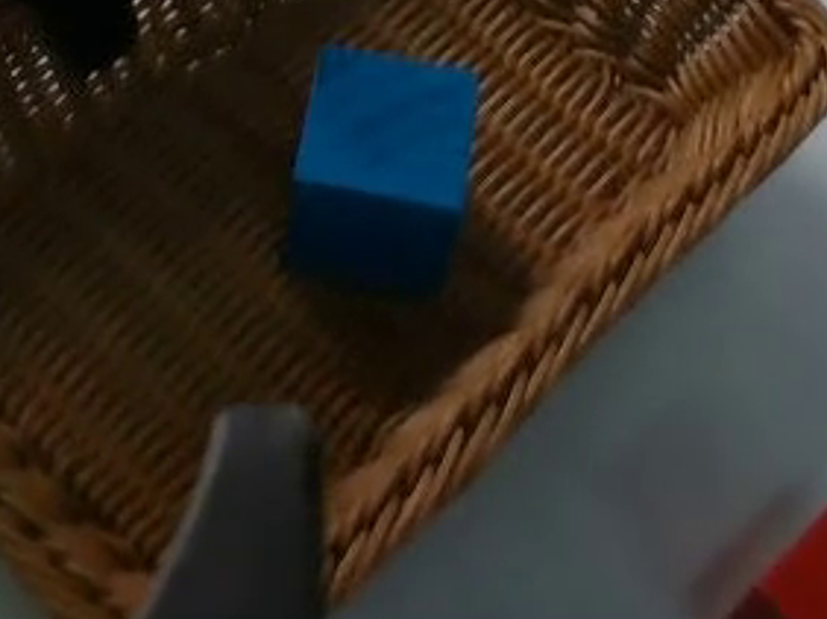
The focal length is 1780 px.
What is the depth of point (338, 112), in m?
0.520
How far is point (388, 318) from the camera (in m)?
0.546
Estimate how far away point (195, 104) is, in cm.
58.9
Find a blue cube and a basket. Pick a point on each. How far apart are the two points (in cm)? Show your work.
Blue cube: pixel (388, 133), depth ≈ 51.6 cm
Basket: pixel (13, 250), depth ≈ 55.4 cm
Difference across the image ≈ 11.9 cm
Depth difference = 55.4 - 51.6 = 3.8 cm
Straight-line distance = √(difference across the image² + depth difference²) = √(11.9² + 3.8²) = 12.5 cm
